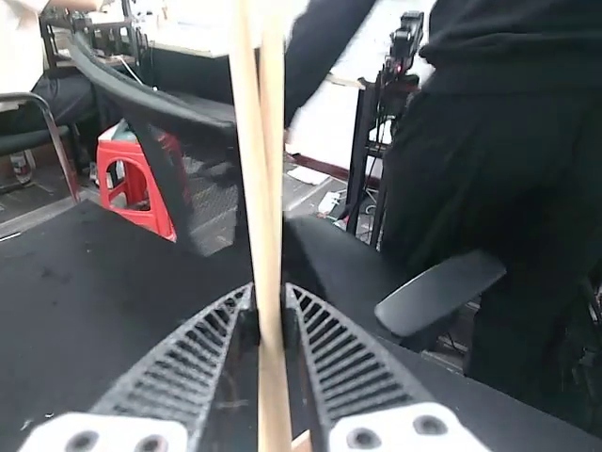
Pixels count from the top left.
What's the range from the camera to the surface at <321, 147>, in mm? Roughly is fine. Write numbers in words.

two thousand one hundred ninety-six millimetres

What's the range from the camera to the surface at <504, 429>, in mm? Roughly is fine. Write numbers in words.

three hundred sixty-seven millimetres

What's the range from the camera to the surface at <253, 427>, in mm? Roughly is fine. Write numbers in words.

three hundred fifty-nine millimetres

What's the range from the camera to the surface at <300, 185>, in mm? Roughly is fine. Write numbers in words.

two thousand one hundred forty millimetres

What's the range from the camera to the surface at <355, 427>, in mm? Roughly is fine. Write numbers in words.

seventy-five millimetres

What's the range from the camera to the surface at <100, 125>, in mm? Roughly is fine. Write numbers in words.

one thousand seven hundred seventy-seven millimetres

